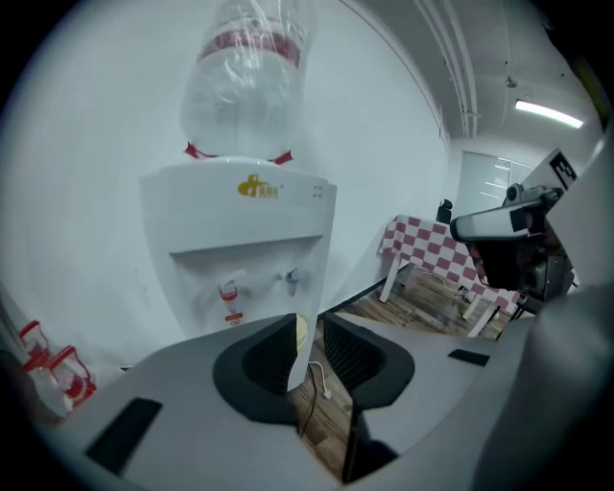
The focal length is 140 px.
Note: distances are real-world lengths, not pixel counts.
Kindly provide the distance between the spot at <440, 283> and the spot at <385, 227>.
128.0 cm
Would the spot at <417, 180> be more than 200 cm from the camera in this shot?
no
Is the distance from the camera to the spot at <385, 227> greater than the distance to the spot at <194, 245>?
yes
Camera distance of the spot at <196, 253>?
15.4 cm
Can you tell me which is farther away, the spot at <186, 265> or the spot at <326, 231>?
the spot at <326, 231>
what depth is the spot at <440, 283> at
134.9 cm
